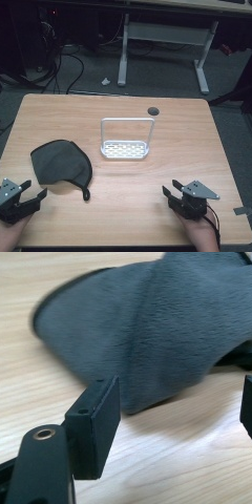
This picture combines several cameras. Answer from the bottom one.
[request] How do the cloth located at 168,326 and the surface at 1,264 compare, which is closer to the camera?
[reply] the cloth located at 168,326
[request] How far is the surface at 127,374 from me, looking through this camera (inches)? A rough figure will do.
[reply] around 6 in
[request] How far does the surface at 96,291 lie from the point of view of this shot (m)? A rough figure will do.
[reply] around 0.19 m
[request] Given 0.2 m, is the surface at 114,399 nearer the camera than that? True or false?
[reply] true
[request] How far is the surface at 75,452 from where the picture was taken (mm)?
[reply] around 75 mm
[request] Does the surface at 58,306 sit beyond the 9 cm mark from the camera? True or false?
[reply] true
